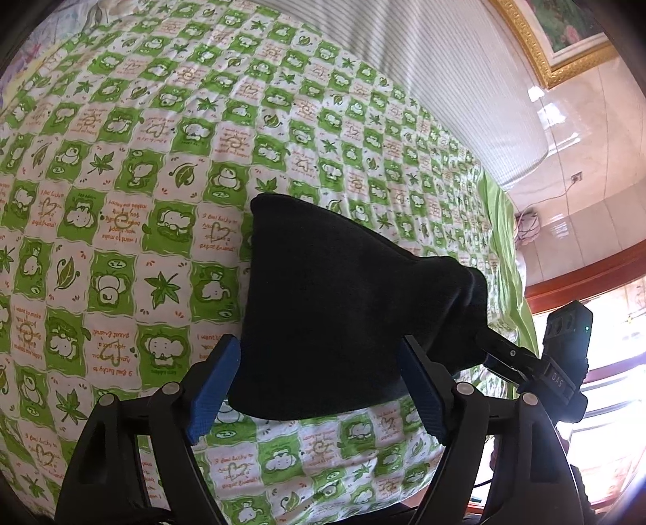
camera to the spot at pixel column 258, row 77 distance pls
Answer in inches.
9.4
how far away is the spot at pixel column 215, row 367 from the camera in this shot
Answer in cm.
8.5
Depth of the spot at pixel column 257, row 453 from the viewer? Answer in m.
0.151
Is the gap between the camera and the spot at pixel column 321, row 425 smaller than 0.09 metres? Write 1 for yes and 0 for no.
0
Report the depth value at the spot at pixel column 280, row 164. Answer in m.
0.234
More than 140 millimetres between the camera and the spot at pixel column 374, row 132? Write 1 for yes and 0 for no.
1
